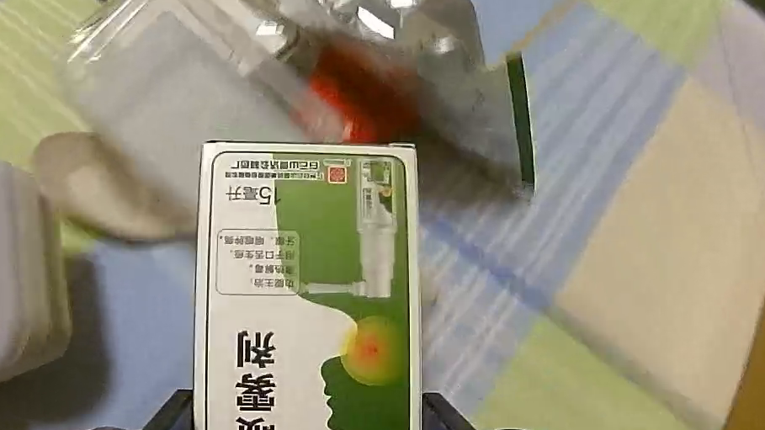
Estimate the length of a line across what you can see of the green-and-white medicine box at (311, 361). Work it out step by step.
Physical size: about 4.9 cm
Edge pixels: (194, 361), (420, 361)
Size in pixels = 420 - 194 = 226 px
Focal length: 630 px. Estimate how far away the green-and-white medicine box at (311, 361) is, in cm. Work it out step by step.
Depth = focal length * physical size / size in pixels = 630 * 4.9 / 226 = 13.7 cm
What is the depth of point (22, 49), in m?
0.266
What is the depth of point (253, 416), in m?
0.131
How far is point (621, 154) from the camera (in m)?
0.260
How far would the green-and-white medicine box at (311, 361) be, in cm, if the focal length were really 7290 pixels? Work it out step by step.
Depth = focal length * physical size / size in pixels = 7290 * 4.9 / 226 = 158.1 cm
